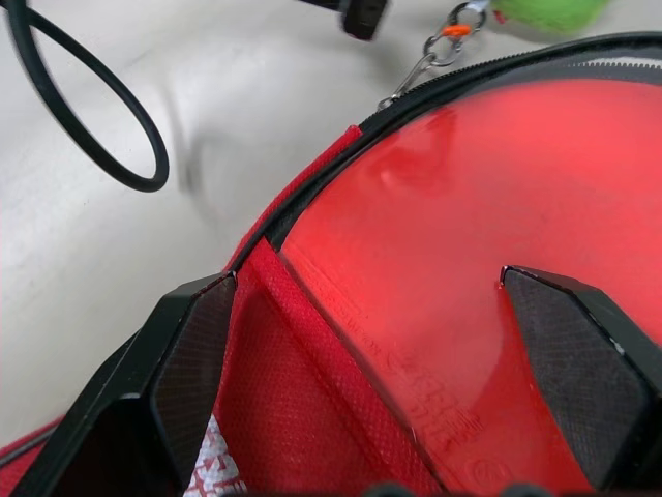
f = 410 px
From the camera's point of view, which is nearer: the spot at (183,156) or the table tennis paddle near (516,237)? the table tennis paddle near (516,237)
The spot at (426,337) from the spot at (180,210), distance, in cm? 9.6 cm
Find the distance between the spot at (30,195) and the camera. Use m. 0.154 m
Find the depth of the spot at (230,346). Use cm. 10.1 cm
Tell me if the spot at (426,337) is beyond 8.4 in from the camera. no
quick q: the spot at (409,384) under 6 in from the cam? yes
